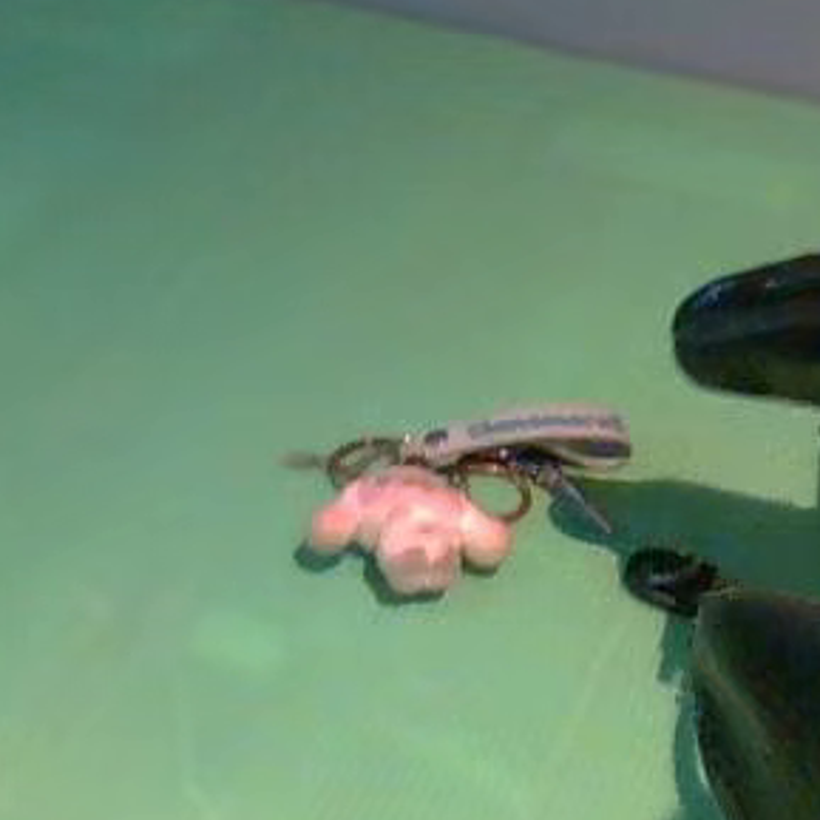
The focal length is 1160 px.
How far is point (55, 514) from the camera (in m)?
0.335
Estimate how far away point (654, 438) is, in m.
0.348
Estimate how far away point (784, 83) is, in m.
0.489
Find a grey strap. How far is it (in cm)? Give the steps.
Location: (540, 432)
Edges: (412, 435), (628, 435)
Size in pixels = 628 - 412 = 216 px
Real size ≈ 6.1 cm
Depth = focal length × real size / size in pixels = 1160 × 6.1 / 216 = 32.8 cm
